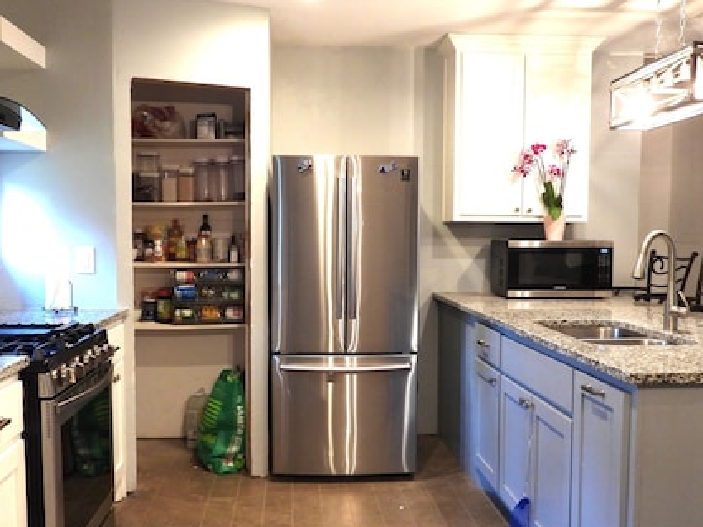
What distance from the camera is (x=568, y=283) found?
3.85 m

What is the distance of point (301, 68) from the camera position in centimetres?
419

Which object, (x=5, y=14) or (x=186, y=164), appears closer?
(x=5, y=14)

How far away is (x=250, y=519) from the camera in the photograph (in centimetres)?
307

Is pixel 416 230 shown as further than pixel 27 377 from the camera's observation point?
Yes

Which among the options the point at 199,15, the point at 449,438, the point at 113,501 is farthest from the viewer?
the point at 449,438

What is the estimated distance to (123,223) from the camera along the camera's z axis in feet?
10.7

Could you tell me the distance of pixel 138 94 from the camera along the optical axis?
13.2ft

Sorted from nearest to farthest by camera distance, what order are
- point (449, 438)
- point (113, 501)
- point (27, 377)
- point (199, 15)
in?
1. point (27, 377)
2. point (113, 501)
3. point (199, 15)
4. point (449, 438)

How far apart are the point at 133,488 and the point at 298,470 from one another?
808mm

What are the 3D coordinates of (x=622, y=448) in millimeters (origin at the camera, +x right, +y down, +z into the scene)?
(753, 516, 1960)

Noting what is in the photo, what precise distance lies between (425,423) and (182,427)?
4.86ft

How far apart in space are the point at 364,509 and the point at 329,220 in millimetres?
1376

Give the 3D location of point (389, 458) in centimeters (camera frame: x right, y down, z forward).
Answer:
(19, 100, 358)

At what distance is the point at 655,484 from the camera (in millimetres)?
1900

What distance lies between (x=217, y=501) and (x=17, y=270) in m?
1.43

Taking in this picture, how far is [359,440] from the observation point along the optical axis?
11.6ft

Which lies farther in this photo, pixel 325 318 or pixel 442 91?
pixel 442 91

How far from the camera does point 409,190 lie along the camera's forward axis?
3.51m

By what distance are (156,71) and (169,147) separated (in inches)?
30.4

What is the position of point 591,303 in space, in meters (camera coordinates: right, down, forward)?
(1.24, 0.21, 3.67)

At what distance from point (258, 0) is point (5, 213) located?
1553 mm

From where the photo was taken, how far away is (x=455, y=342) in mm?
3899
